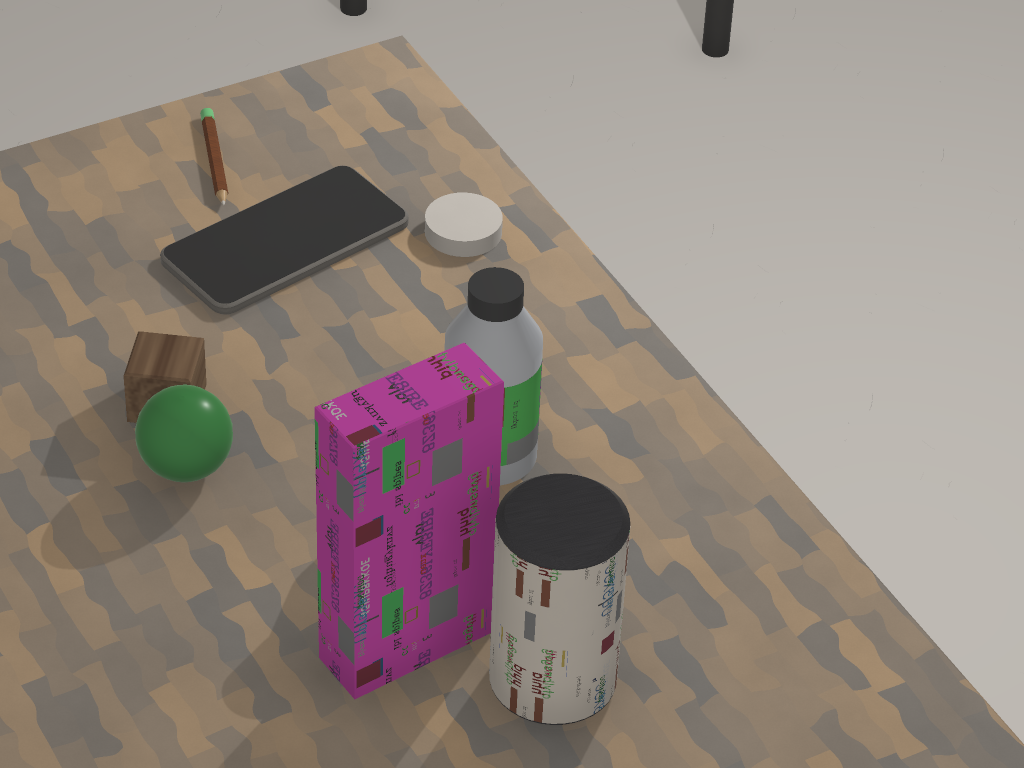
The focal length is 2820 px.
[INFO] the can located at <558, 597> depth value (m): 1.37
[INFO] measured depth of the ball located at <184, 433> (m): 1.52
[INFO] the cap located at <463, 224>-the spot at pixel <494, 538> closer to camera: spot at pixel <494, 538>
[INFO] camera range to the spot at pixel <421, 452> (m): 1.36
